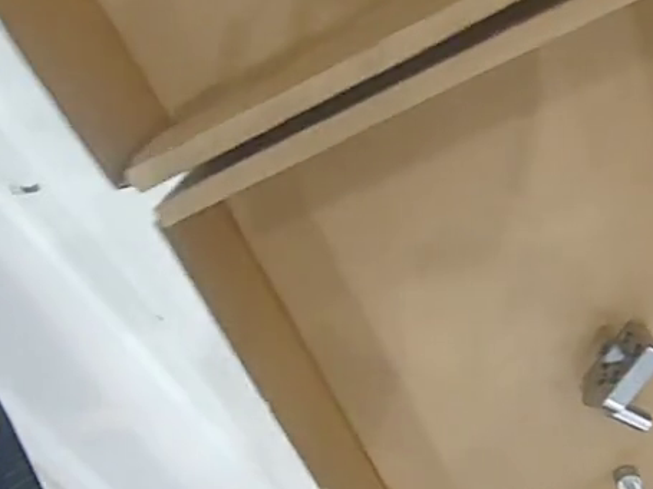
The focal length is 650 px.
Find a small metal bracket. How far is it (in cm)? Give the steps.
Location: (632, 354)
Endpoints: (613, 417), (647, 329)
Size in pixels = sqrt((647 - 613)^2 + (417 - 329)^2) = 94 px
Physical size ≈ 4.7 cm
Depth = focal length * physical size / size in pixels = 650 * 4.7 / 94 = 32.5 cm
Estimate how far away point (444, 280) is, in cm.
29.9
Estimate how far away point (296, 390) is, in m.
0.282
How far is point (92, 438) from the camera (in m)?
0.349
